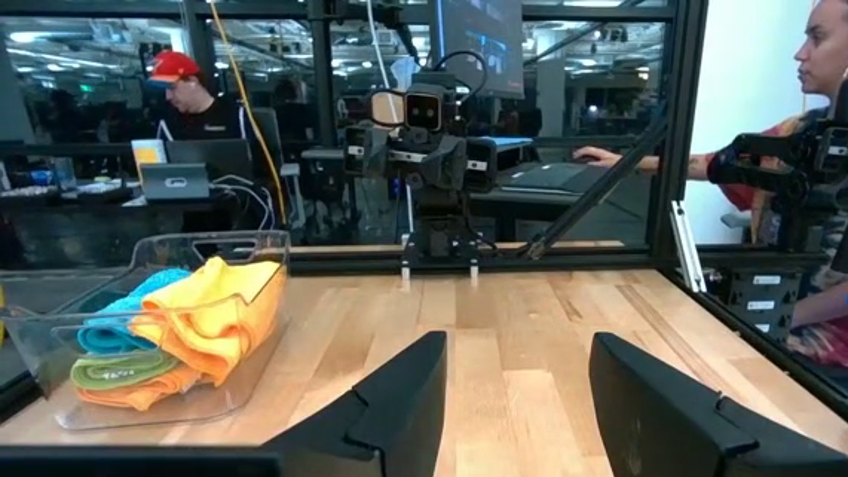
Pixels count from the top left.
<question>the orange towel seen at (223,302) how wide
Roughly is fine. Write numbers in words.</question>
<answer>Nine centimetres.</answer>
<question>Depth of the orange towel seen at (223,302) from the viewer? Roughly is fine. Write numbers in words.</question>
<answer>Forty centimetres.</answer>
